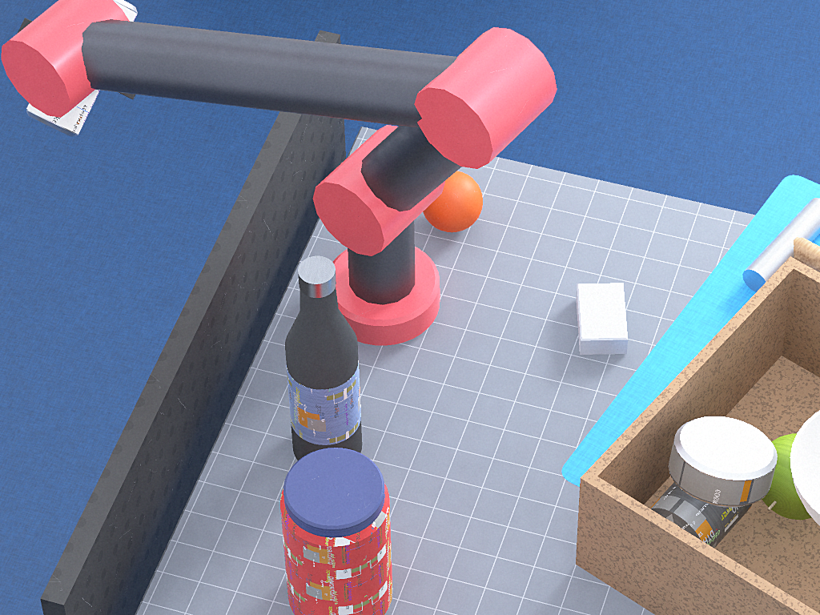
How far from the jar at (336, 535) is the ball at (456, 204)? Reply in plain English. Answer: Roughly 0.45 m in a straight line.
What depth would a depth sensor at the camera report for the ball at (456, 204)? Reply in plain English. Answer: Depth: 2.50 m.
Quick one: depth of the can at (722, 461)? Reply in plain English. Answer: I'd say 2.23 m.
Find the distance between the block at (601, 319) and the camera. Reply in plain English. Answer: I'd say 2.44 m.
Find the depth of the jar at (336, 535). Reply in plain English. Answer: Depth: 2.15 m.
